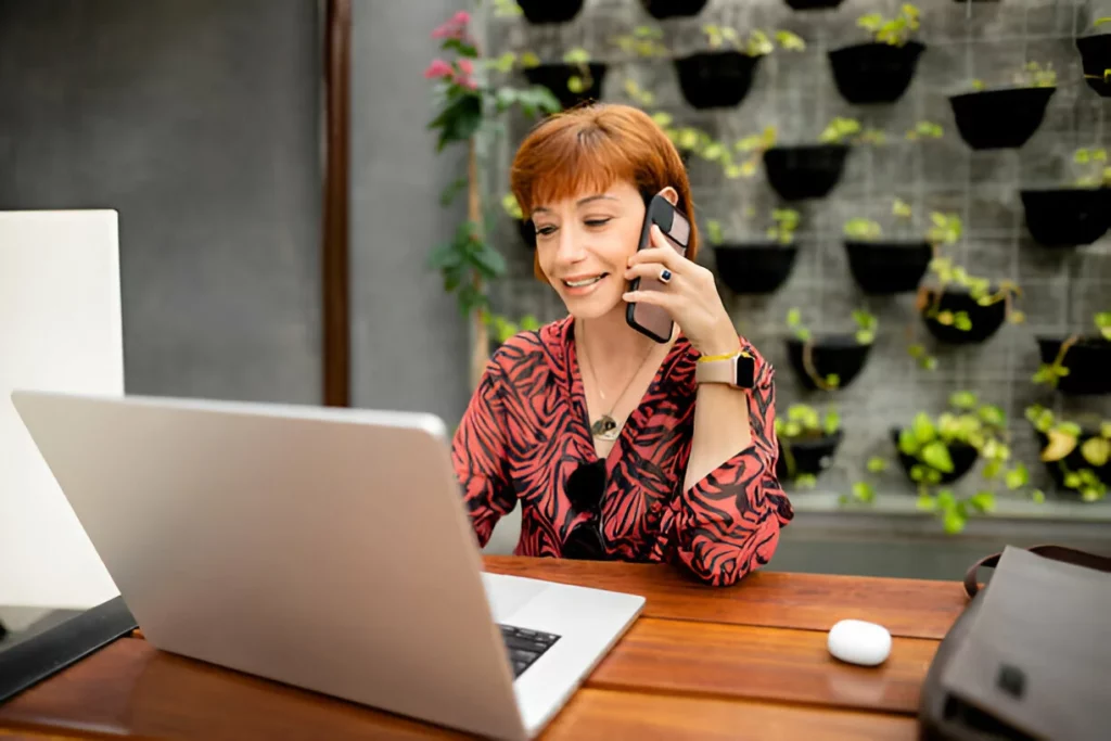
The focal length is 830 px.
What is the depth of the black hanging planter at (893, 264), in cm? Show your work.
Opposite edges: (845, 254), (932, 256)
Physical size ≈ 25.1 cm
Size in the image = √((932 - 845)² + (256 - 254)²) = 87 px
Depth = focal length · physical size / size in the image = 830 · 25.1 / 87 = 239.5 cm
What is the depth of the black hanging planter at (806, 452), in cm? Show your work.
Opposite edges: (778, 447), (842, 438)
Physical size ≈ 19.2 cm
Size in the image = √((842 - 778)² + (447 - 438)²) = 65 px
Depth = focal length · physical size / size in the image = 830 · 19.2 / 65 = 245.2 cm
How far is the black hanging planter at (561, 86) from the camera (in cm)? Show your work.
Opposite edges: (522, 73), (607, 71)
Physical size ≈ 26.1 cm
Size in the image = √((607 - 522)² + (73 - 71)²) = 85 px
Depth = focal length · physical size / size in the image = 830 · 26.1 / 85 = 254.9 cm
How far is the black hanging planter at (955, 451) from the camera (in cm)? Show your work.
Opposite edges: (890, 438), (978, 457)
Physical size ≈ 25.8 cm
Size in the image = √((978 - 890)² + (457 - 438)²) = 90 px
Depth = focal length · physical size / size in the image = 830 · 25.8 / 90 = 237.9 cm
